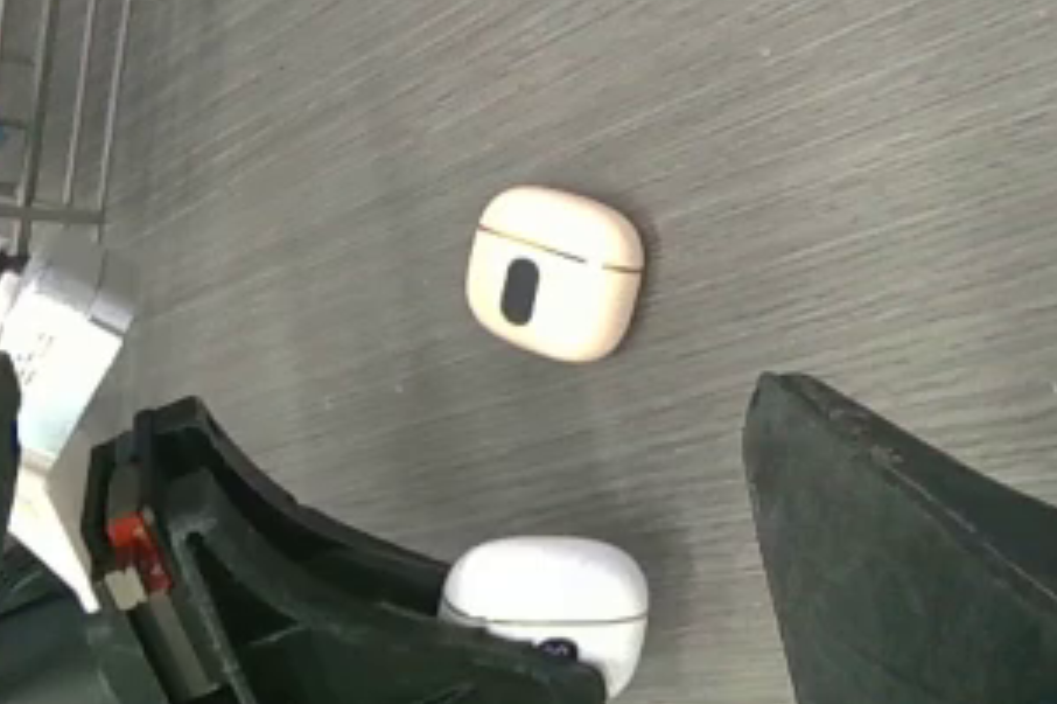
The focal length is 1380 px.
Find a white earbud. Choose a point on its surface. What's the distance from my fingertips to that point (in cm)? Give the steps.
Where the fingertips would meet: pixel (375, 416), depth: about 14.9 cm
White earbud: pixel (561, 593), depth: about 34.0 cm
Ahead = object depth - fingertip depth = 34.0 - 14.9 = 19.1 cm
Right of the fingertips: about 4.3 cm
Down from the fingertips: about 6.7 cm
Total distance = sqrt(ahead^2 + right^2 + down^2) = sqrt(19.1^2 + 4.3^2 + 6.7^2) = 20.7 cm
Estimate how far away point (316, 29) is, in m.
0.479
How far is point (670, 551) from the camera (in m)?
0.365
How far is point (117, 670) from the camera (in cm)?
29.1
